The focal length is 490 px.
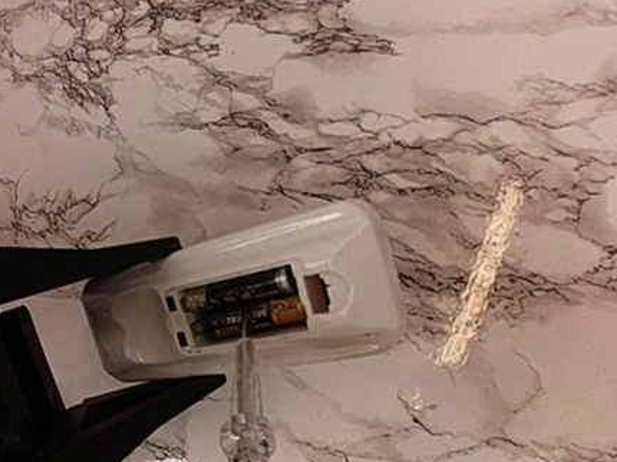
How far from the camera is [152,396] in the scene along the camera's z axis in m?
0.17

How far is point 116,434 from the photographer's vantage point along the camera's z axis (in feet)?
0.50

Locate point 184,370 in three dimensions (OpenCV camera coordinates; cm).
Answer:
(-4.6, 5.3, 17.7)

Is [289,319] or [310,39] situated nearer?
[289,319]

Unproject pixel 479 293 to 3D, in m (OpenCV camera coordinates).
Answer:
(0.084, 0.030, 0.231)

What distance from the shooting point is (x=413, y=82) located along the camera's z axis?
27.5cm

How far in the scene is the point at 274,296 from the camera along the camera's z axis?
15.6cm

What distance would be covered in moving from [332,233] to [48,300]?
242 millimetres

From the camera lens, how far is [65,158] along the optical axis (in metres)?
0.33

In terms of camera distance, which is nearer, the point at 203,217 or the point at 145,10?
the point at 203,217

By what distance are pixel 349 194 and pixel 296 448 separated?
13.4 cm

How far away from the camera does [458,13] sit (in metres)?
0.28

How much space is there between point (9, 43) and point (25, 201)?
0.684 feet

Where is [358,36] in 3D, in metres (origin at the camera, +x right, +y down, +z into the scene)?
(0.033, -0.121, 0.295)

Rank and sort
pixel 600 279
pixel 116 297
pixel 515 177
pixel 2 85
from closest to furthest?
pixel 116 297, pixel 600 279, pixel 515 177, pixel 2 85

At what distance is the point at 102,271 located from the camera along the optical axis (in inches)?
6.26

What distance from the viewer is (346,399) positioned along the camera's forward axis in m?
0.23

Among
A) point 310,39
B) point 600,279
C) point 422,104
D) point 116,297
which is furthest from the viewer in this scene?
point 310,39

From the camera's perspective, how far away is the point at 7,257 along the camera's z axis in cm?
14.0

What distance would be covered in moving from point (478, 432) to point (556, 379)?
0.04m

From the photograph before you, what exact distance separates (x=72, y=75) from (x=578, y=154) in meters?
0.37

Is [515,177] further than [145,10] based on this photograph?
No

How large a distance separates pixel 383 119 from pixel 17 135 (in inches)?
11.83
